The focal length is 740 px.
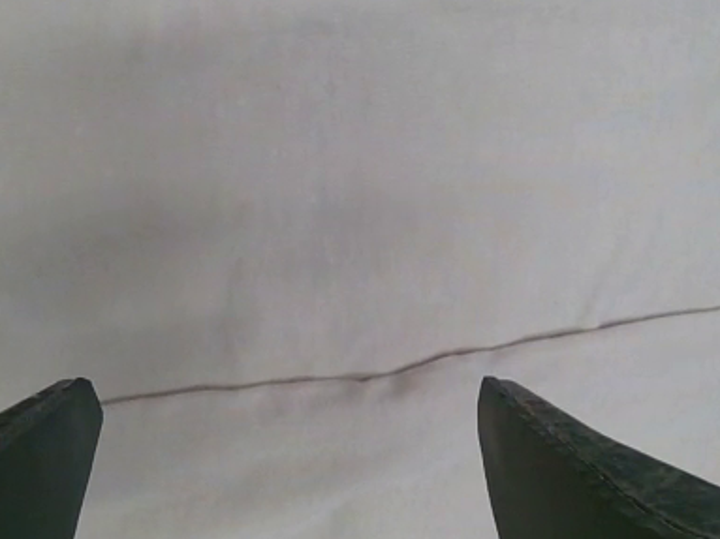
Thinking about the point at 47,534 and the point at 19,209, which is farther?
the point at 19,209

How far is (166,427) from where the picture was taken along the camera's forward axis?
0.210 meters

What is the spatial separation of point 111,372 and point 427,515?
0.120 m

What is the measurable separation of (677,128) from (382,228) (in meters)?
0.113

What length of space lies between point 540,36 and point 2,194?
16.1cm

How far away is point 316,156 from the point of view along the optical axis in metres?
0.211

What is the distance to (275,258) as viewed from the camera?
0.697ft

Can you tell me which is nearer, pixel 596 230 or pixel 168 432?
pixel 168 432

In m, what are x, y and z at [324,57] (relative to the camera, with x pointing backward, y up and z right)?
(-0.206, 0.058, -0.010)

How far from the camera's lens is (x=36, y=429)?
0.379ft

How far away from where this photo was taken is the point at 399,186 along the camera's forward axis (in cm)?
22.3

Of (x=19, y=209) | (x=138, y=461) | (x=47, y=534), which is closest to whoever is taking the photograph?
(x=47, y=534)

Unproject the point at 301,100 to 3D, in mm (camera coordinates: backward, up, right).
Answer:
(-206, 47, -16)

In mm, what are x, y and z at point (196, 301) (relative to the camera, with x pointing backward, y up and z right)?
(-206, -9, -46)

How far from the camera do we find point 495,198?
23.7 centimetres

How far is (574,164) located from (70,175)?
156mm

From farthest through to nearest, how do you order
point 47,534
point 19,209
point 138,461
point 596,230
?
point 596,230 > point 138,461 > point 19,209 > point 47,534

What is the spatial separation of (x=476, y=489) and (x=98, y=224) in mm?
156

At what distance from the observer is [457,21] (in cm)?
21.9

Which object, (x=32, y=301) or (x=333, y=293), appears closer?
(x=32, y=301)

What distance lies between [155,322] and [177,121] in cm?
5.5

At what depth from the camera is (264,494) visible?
0.746ft

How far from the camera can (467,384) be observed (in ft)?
0.810
